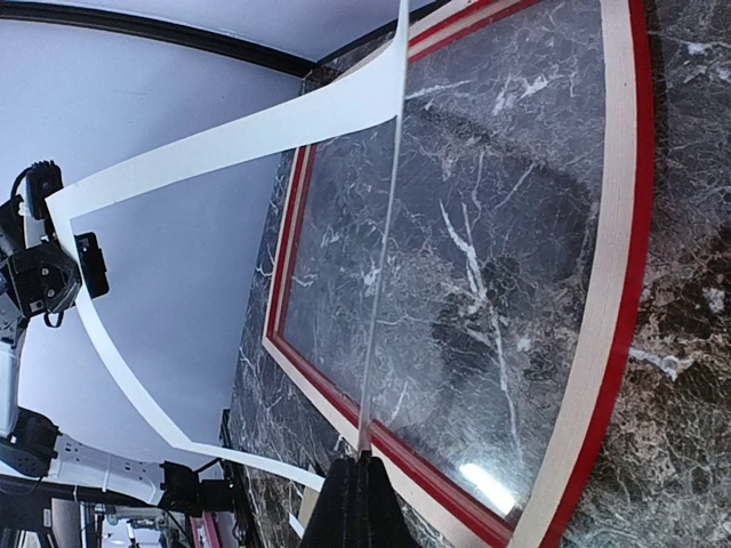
(1) i need the depth for pixel <242, 255>
[cm]
Solution: 70.2 centimetres
(2) i need the depth for pixel <450, 296>
[cm]
Solution: 23.4 centimetres
(3) i need the depth for pixel <289, 14>
[cm]
Solution: 43.8 centimetres
(4) i need the depth for pixel <51, 75>
[cm]
Solution: 47.5 centimetres
